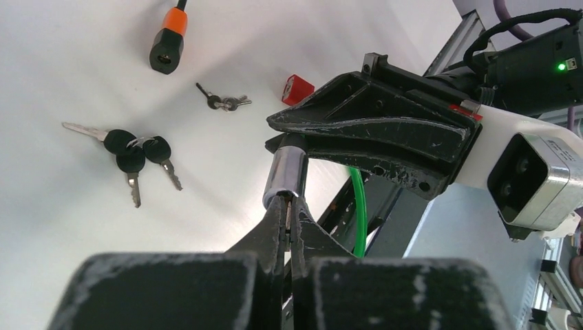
* **camera depth of the point at x=486, y=101:** 0.220 metres
* **nearest to cam (the point at x=513, y=183|the point at x=535, y=62):** the point at x=513, y=183
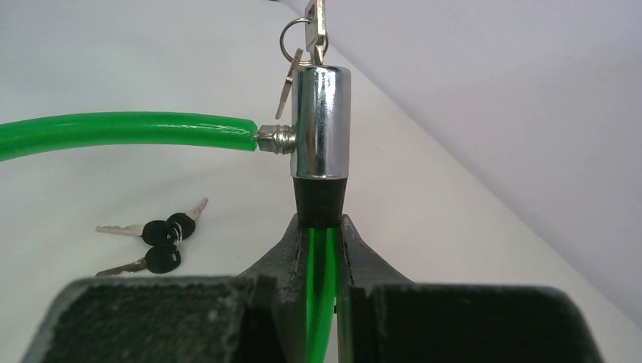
* **camera depth of the point at x=21, y=328:** 0.185 metres
* **nearest to cam (the point at x=279, y=20|the point at x=78, y=255):** the point at x=78, y=255
